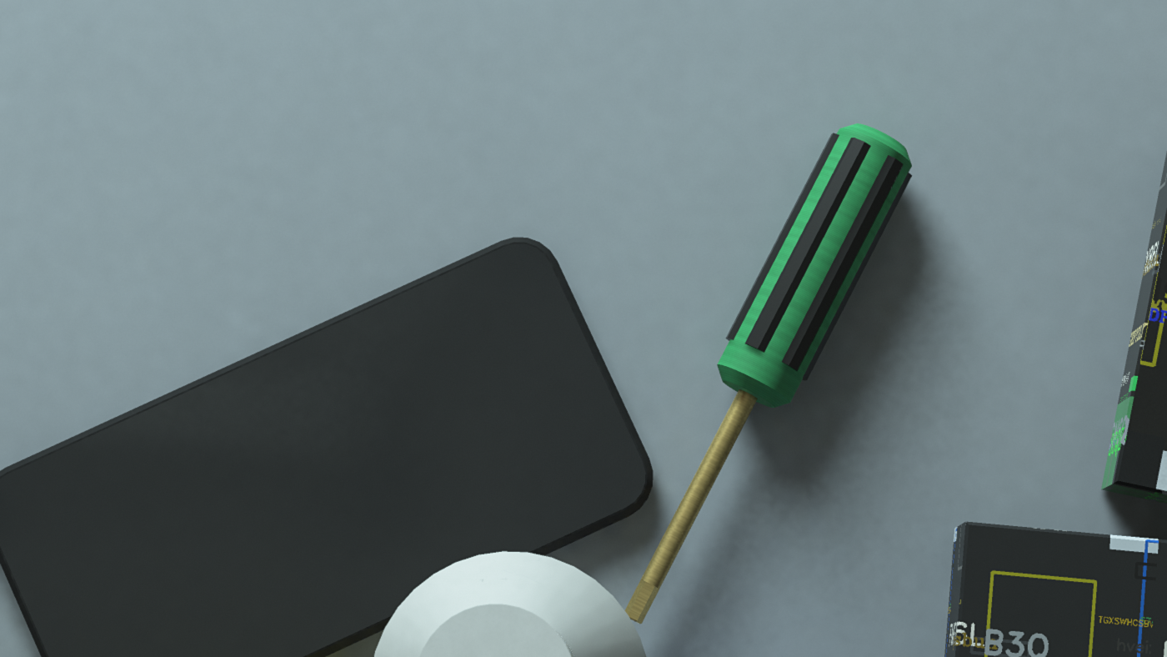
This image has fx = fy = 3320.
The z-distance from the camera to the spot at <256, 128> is 0.86 metres.
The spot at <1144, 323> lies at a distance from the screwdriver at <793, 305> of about 0.09 metres.
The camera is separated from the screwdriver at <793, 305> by 0.83 metres.
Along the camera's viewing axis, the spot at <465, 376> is 0.84 metres out.
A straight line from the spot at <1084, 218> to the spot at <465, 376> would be 0.16 metres long.
